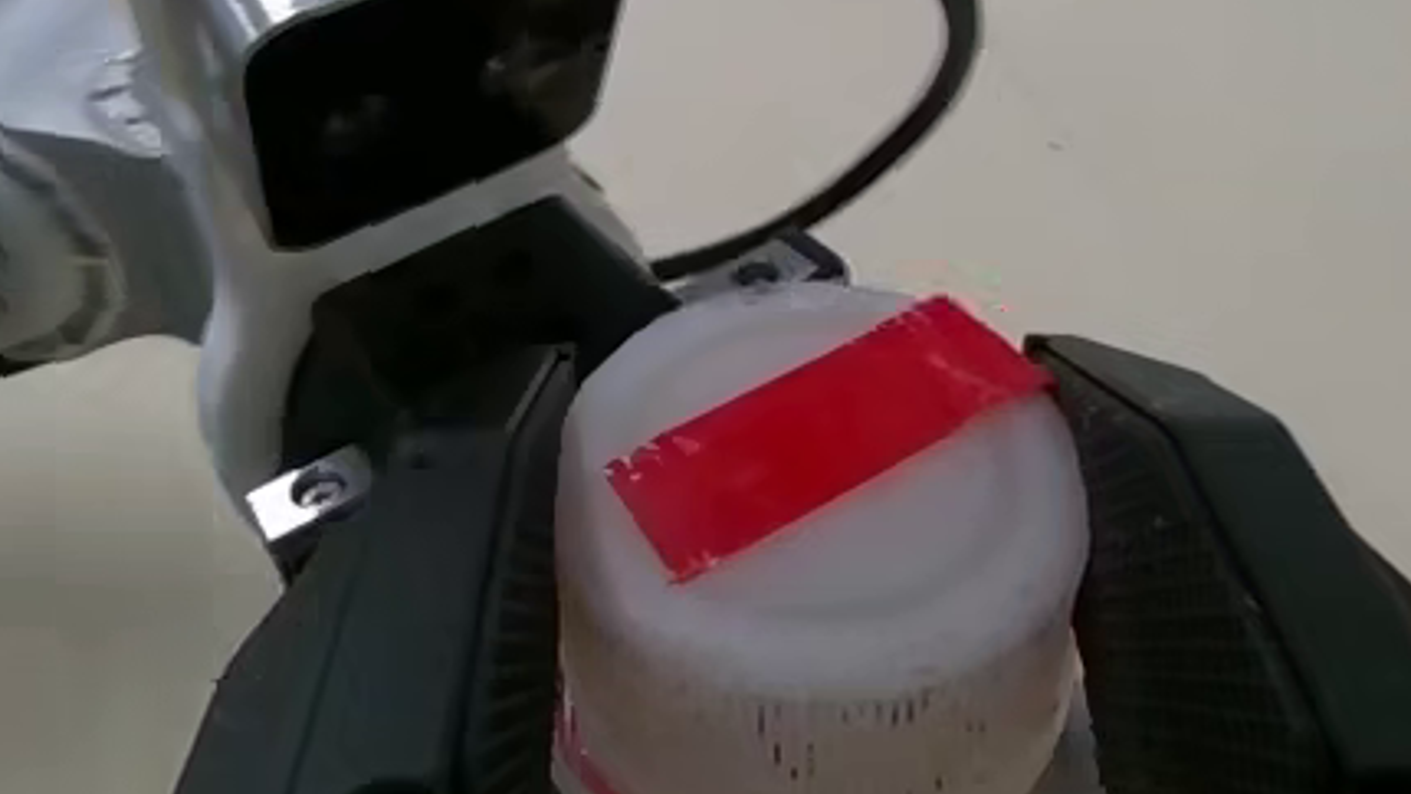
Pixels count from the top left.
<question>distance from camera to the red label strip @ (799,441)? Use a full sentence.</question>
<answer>In camera coordinates, the red label strip @ (799,441) has a depth of 3.6 inches.</answer>
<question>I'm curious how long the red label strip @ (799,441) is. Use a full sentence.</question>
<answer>At its longest, the red label strip @ (799,441) measures roughly 1.2 inches.</answer>
